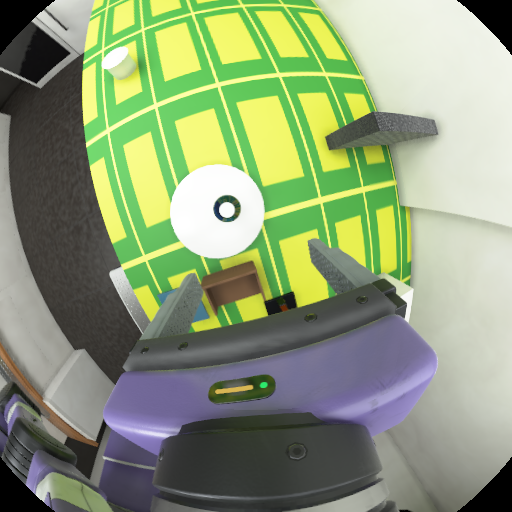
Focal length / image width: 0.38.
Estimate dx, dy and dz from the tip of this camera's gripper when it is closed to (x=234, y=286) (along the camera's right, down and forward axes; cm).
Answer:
(-6.7, 8.8, 44.2)

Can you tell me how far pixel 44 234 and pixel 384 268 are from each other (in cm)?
259.4

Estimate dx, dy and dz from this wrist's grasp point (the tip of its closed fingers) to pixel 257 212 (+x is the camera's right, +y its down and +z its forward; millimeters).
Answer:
(7, -138, 378)

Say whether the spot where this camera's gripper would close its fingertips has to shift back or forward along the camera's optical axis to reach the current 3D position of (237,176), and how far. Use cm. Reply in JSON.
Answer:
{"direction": "forward", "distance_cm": 34.1}

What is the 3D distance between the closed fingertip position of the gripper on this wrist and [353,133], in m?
0.473

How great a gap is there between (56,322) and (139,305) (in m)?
1.505

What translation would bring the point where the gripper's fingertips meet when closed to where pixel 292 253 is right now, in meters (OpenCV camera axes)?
(0.121, -0.019, 0.445)

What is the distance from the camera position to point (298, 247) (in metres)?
0.627

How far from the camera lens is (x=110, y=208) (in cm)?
50.1

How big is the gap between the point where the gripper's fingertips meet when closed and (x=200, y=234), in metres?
0.408

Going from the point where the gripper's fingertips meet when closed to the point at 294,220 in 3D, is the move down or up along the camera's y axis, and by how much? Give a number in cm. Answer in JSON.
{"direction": "up", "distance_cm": 12.3}

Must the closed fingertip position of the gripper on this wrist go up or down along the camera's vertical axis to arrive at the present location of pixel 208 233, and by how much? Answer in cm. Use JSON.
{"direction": "up", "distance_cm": 7.7}

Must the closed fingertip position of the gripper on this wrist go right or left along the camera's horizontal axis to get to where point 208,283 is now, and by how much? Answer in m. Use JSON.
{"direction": "left", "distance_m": 0.131}

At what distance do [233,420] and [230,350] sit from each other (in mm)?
30

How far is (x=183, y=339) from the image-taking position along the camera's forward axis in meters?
0.072

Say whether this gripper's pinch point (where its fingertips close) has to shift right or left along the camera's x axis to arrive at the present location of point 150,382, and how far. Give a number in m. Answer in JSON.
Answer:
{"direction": "left", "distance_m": 0.034}

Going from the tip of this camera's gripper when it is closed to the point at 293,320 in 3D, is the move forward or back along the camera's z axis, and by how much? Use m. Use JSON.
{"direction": "back", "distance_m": 0.118}

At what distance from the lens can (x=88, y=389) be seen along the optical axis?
3.937ft

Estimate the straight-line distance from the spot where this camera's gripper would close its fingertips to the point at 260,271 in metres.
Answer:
0.448

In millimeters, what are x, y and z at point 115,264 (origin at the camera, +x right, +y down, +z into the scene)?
(-1115, 67, 1280)
